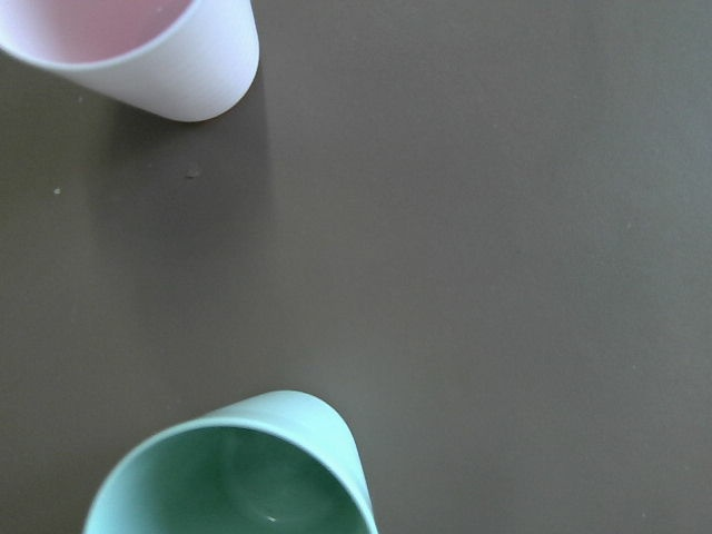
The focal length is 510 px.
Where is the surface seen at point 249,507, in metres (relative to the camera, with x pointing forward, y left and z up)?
(0.211, 0.044, -0.099)

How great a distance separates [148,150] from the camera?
0.217 metres

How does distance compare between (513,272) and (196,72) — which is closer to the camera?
(196,72)

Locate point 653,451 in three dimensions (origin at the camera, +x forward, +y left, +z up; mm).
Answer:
(205, -118, -74)

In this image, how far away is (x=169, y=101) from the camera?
176mm

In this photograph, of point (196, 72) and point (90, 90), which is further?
point (90, 90)

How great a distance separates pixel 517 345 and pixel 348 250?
0.079 metres

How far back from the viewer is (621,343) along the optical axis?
20.7 centimetres

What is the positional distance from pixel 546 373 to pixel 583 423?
2.5 centimetres

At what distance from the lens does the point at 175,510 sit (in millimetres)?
173

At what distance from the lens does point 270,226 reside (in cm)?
21.4

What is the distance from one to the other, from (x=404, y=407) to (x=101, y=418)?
4.98 inches

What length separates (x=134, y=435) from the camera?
0.704ft

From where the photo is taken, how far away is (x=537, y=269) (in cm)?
20.9

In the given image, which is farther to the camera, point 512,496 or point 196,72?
point 512,496

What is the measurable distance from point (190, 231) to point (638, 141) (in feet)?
0.614

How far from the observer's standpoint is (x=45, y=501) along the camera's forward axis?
0.215 metres

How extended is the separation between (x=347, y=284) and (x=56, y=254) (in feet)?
0.408

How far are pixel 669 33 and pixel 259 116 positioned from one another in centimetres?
17.1

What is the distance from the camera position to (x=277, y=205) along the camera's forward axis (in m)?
0.214

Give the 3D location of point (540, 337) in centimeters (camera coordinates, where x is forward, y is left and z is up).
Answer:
(20.8, -7.4, -2.9)
